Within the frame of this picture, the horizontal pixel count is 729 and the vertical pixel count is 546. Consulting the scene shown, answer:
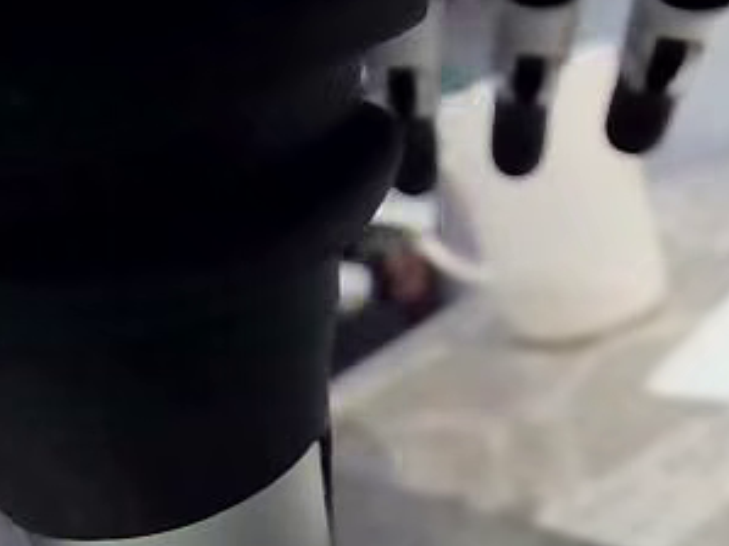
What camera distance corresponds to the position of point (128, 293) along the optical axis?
0.216ft

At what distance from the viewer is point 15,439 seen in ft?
0.26

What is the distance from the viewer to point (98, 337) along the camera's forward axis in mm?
69

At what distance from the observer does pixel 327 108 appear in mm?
67

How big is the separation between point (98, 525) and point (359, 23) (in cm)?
6.0

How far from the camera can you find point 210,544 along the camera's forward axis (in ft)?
0.29

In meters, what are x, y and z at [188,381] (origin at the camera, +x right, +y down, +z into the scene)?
(-0.017, 0.010, 0.075)

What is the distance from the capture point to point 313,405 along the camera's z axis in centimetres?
8.5

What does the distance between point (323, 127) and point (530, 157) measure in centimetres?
9.8

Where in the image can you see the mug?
(561, 208)

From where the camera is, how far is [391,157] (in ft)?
0.24

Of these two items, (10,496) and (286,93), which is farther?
(10,496)

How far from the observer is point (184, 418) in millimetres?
77

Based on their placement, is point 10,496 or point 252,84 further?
point 10,496

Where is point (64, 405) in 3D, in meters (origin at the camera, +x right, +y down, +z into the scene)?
(-0.028, 0.012, 0.074)
